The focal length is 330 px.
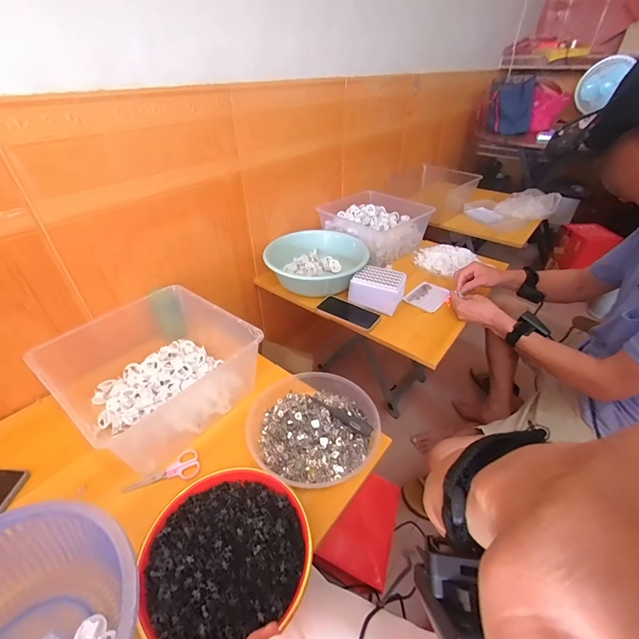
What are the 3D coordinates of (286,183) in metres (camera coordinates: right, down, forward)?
(-0.098, -0.401, 0.975)

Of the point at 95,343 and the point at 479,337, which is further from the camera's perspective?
the point at 479,337

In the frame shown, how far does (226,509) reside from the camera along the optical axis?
47.5 centimetres

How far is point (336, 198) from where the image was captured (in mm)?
1192

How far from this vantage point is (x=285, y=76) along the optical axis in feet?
2.76

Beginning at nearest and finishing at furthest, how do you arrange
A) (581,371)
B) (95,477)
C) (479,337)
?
(95,477) < (581,371) < (479,337)

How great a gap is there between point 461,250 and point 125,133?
3.156 feet

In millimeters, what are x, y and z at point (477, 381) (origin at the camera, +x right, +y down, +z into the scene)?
(634, 248, 1329)

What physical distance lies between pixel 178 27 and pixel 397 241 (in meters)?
0.73

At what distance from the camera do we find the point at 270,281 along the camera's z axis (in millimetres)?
972

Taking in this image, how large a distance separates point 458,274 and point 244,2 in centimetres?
77.5

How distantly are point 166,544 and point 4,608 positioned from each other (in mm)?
194

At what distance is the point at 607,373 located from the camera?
2.032 ft

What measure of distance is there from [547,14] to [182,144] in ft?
7.47

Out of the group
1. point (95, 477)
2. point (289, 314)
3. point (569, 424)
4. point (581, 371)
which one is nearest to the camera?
point (95, 477)

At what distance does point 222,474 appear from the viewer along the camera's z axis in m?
0.52

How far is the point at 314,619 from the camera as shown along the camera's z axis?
0.45 m

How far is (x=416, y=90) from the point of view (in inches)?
50.65

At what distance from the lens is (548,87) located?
4.922 ft

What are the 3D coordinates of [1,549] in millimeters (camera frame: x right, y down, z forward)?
(-386, 280, 401)

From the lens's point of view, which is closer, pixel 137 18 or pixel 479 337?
pixel 137 18

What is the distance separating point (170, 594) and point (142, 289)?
589 mm

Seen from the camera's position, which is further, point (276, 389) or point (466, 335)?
point (466, 335)
